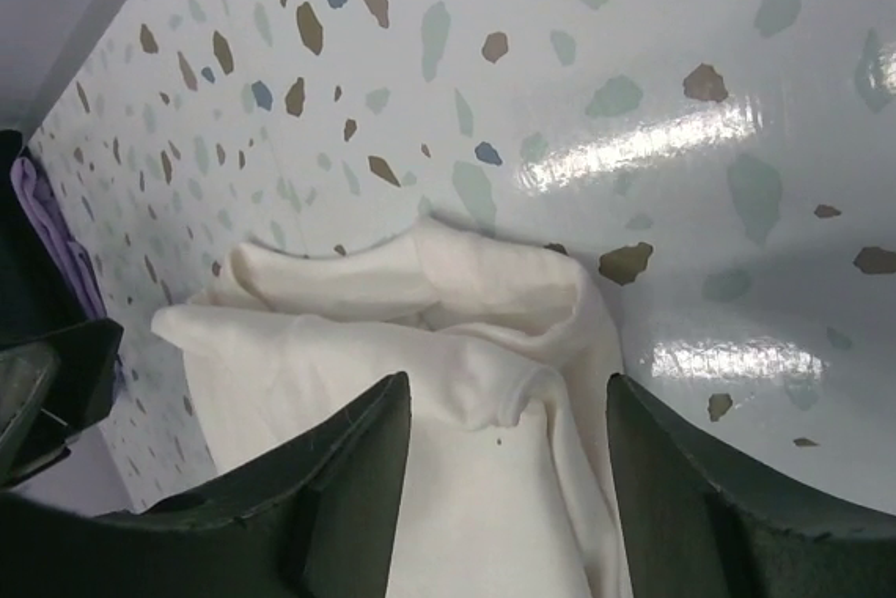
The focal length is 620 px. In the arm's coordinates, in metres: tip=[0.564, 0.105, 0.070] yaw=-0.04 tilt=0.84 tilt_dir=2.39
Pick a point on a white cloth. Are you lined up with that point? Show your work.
White cloth: pixel (508, 583)
Going straight down, the gripper lands at: (603, 335)
Gap right in the image ≈ -0.025 m
Gap up in the image ≈ -0.099 m
Image right, in the arm's axes = (cos(yaw), sin(yaw)) = (cos(-0.04), sin(-0.04)) = (0.999, -0.040)
Image up, in the arm's axes = (-sin(yaw), cos(yaw)) = (0.040, 0.999)
Move = gap right × image right + gap up × image up = -0.025 × (0.999, -0.040) + (-0.099) × (0.040, 0.999) = (-0.029, -0.098) m
Target = tip + move = (0.564, 0.105) + (-0.029, -0.098) = (0.535, 0.007) m
Distance to move = √((-0.029)² + (-0.098)²) = 0.102 m
Lined up (within 0.02 m)? 0.102 ≥ 0.02, so no
